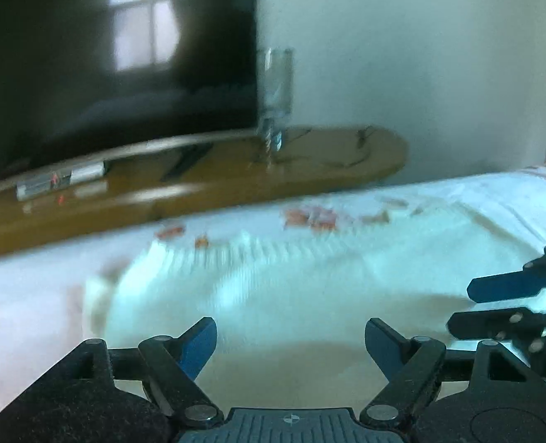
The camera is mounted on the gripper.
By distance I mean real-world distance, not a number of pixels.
Input: Distance of the spot at pixel 363,337 relative to the spot at pixel 343,376?
Output: 3 cm
Input: From this vantage point, how far off is the spot at pixel 329,166?
Output: 70 cm
Input: If you measured from the camera, would the spot at pixel 489,416 or the spot at pixel 363,337 be closer?
Output: the spot at pixel 489,416
Input: Estimate the distance between the camera and the spot at pixel 343,376.
Output: 16 cm
Input: For the spot at pixel 493,382 and the spot at pixel 221,131, which is farther from the camera?
Output: the spot at pixel 221,131
Input: Depth of the spot at pixel 532,136 from the viewer?
Output: 121 cm
